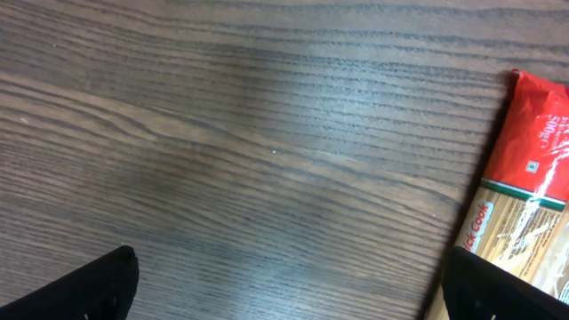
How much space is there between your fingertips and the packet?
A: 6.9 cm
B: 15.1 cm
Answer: B: 15.1 cm
